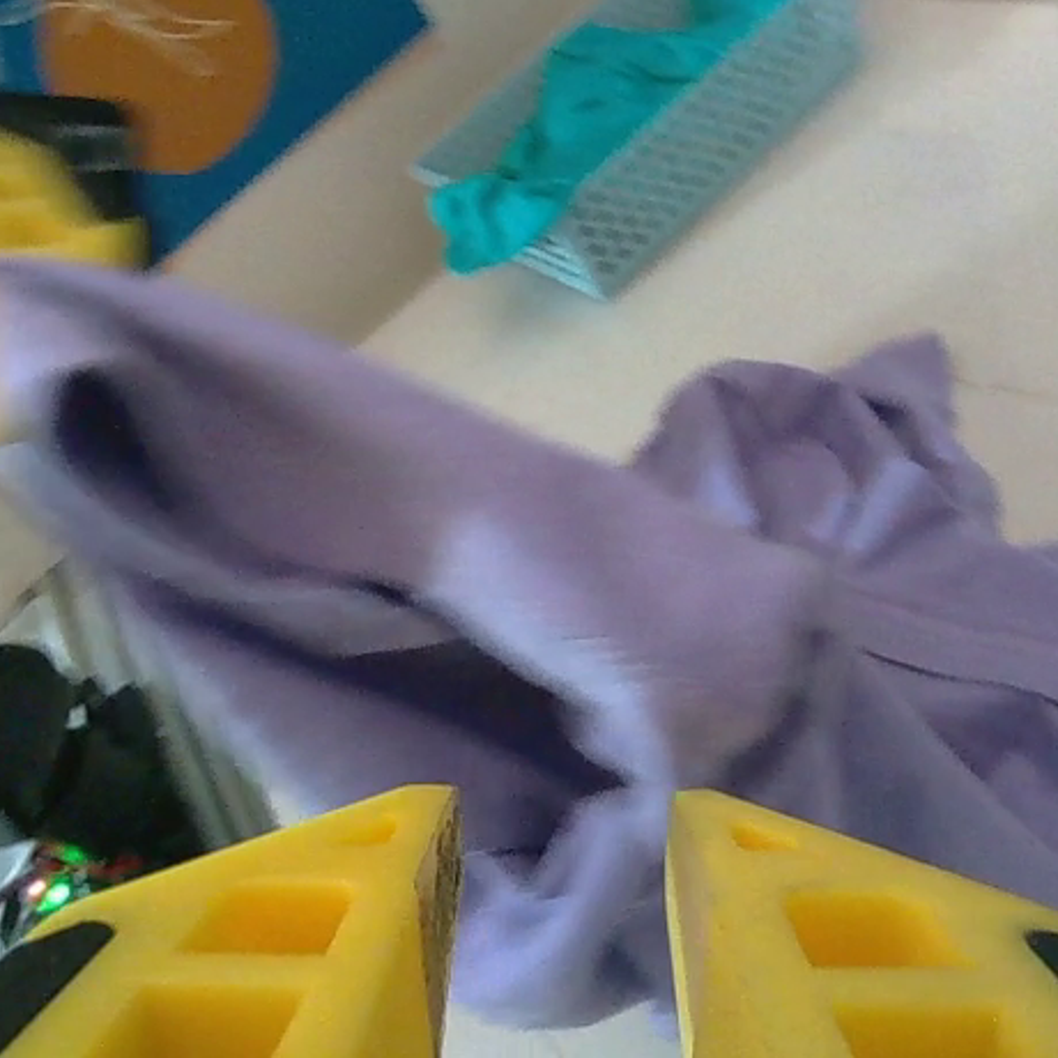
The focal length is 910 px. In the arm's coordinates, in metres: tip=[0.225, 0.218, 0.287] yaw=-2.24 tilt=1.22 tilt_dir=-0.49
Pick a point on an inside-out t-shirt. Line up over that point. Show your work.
Inside-out t-shirt: at (511, 576)
Where the gripper would land: below the image
Offset right in the image ≈ -0.004 m
Offset up in the image ≈ 0.028 m
Image right, in the arm's axes = (cos(yaw), sin(yaw)) = (cos(-2.24), sin(-2.24)) = (-0.620, -0.784)
Image up, in the arm's axes = (-sin(yaw), cos(yaw)) = (0.784, -0.620)
Move = offset right × image right + offset up × image up = -0.004 × (-0.620, -0.784) + 0.028 × (0.784, -0.620) = (0.024, -0.014) m
New position = tip + move = (0.225, 0.218) + (0.024, -0.014) = (0.249, 0.204) m
Length of the move = √(0.024² + (-0.014)²) = 0.028 m
Lined up to begin with (within 0.02 m)? 0.028 ≥ 0.02, so no
